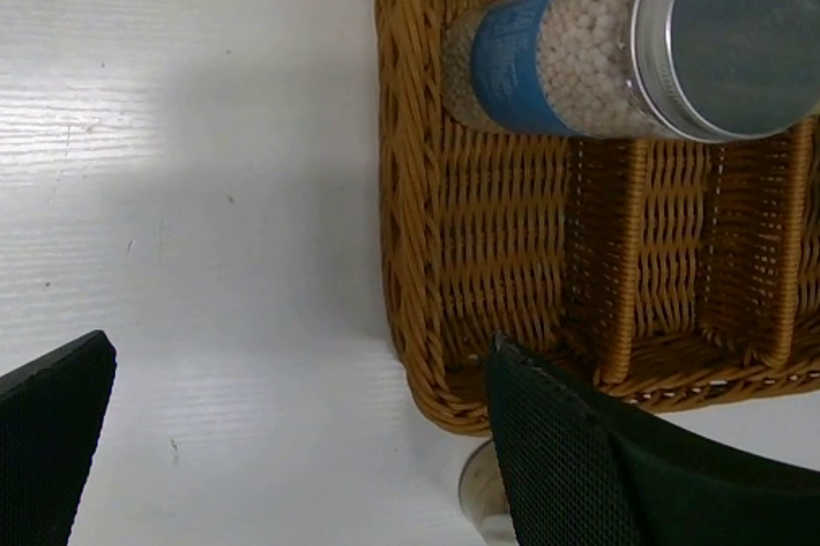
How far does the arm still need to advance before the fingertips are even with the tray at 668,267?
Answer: That'd be 0.141 metres.
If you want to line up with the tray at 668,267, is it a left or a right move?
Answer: Should be right.
